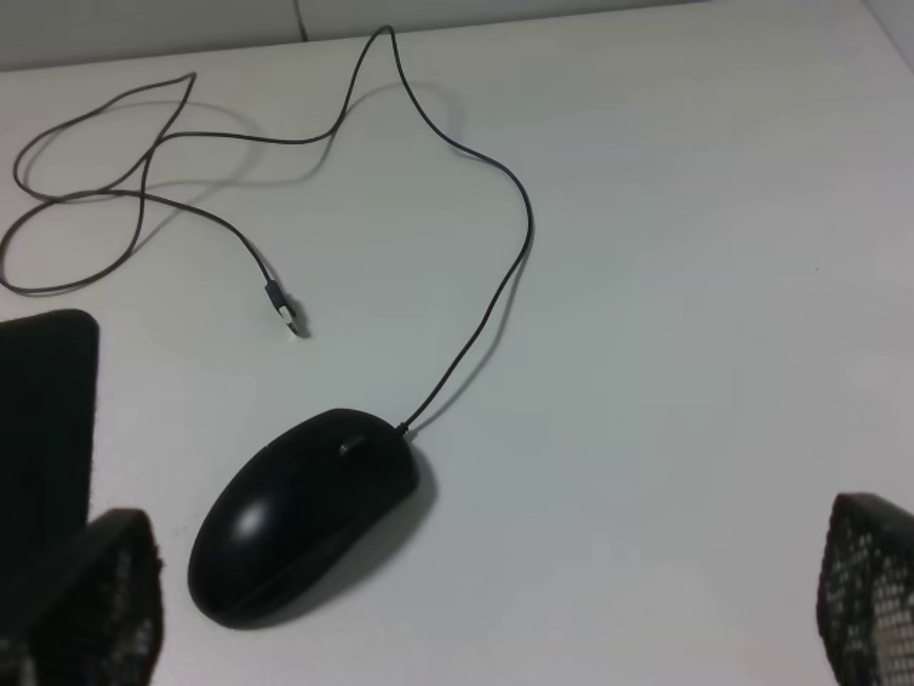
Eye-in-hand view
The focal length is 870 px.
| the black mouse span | 11.1 cm |
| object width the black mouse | 5.8 cm |
